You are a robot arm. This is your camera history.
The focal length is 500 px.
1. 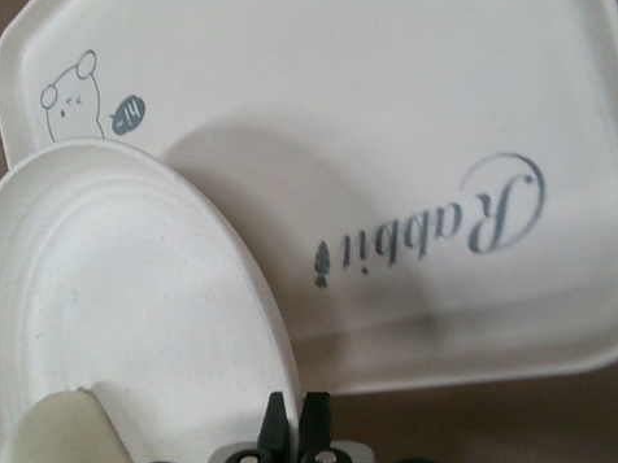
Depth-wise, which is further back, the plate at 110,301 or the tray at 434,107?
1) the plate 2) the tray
1

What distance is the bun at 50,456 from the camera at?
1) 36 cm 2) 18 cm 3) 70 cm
2

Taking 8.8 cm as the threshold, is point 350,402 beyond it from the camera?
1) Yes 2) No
1

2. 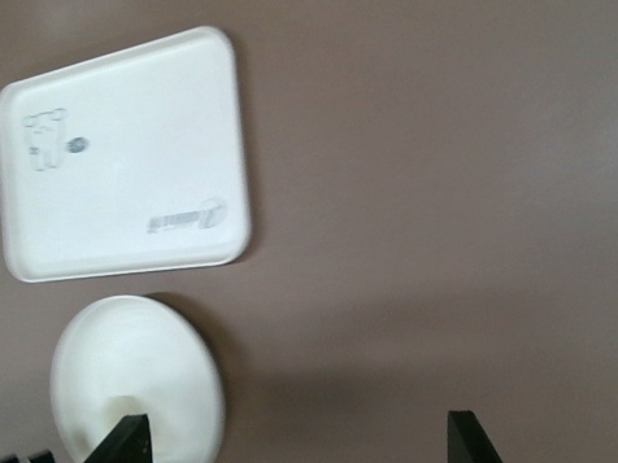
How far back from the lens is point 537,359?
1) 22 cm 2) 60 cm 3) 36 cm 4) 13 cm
3

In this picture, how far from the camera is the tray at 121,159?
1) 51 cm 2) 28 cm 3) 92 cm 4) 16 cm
1

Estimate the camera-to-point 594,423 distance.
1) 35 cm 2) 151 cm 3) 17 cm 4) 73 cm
1

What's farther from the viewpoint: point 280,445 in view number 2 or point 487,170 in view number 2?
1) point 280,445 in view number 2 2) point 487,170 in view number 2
1

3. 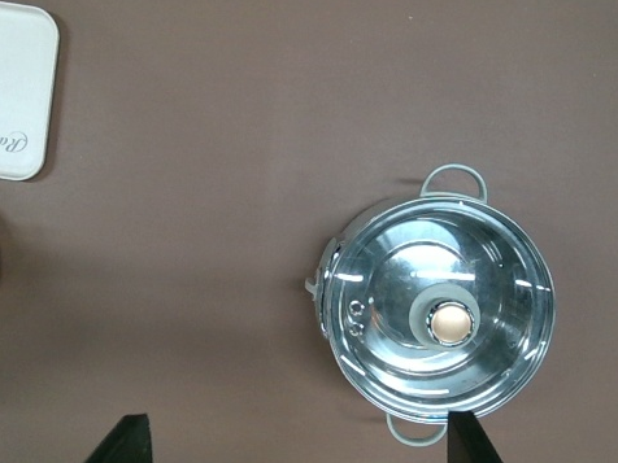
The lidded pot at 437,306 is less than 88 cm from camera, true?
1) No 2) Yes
2

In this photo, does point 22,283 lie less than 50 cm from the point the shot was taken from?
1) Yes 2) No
2

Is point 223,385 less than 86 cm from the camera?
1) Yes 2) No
1

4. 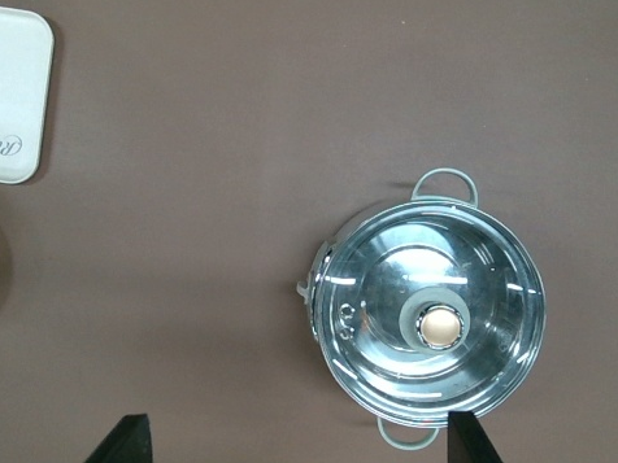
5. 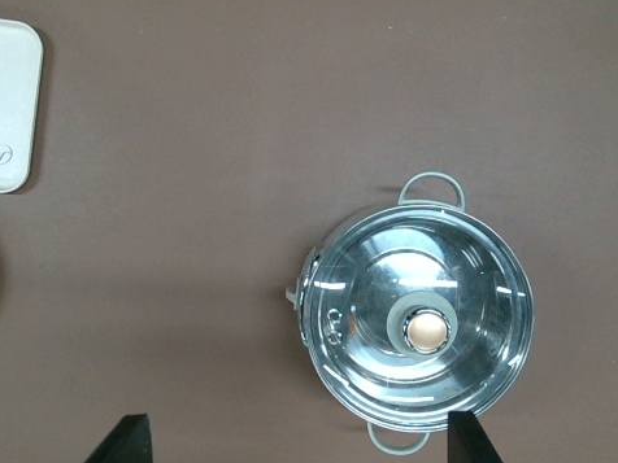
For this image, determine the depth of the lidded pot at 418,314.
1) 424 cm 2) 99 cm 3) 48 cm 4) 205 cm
3

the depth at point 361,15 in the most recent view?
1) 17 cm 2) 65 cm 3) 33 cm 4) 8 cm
2

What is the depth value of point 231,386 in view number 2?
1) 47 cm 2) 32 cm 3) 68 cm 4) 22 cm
1

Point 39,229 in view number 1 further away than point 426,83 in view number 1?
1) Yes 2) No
1

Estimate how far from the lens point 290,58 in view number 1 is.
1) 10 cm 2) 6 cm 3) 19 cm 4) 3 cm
3

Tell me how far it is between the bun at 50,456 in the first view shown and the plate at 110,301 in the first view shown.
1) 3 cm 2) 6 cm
2

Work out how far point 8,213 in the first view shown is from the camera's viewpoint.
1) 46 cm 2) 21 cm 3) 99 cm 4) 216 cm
2

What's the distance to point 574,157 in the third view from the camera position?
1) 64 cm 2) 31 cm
1

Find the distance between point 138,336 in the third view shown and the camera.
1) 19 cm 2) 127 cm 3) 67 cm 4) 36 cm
3

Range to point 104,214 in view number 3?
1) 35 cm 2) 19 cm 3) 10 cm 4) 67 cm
4

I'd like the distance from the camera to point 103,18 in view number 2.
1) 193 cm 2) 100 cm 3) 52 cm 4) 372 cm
3

